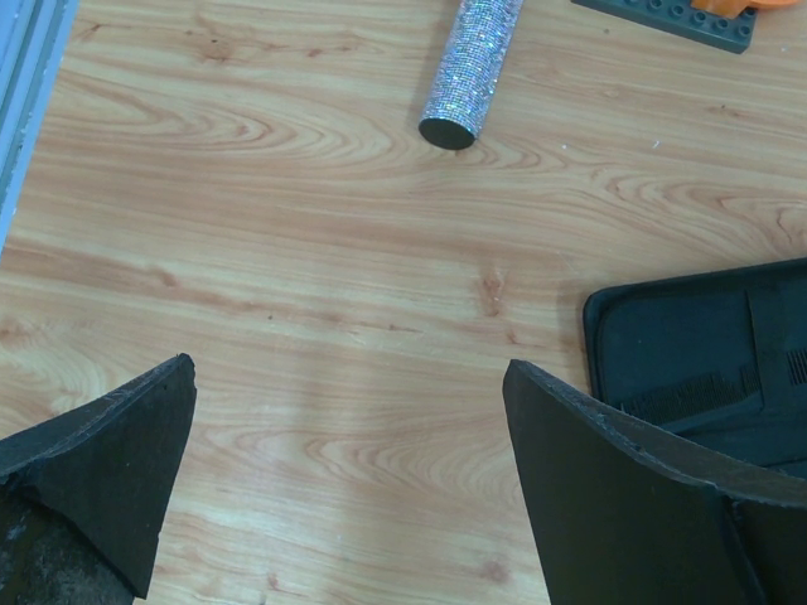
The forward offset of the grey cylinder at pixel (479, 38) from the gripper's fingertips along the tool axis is 275mm.
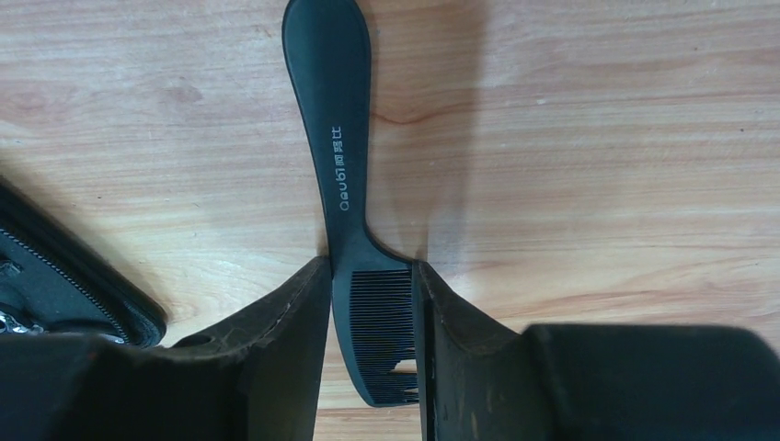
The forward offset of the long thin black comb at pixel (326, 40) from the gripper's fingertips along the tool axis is 13mm.
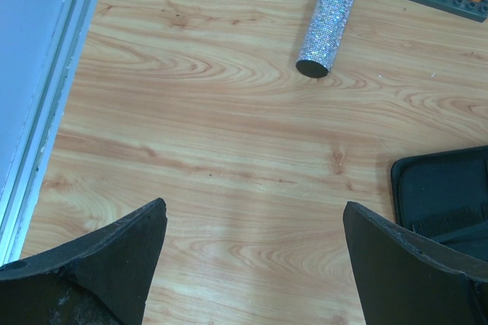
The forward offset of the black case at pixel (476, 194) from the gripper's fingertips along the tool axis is 107mm.
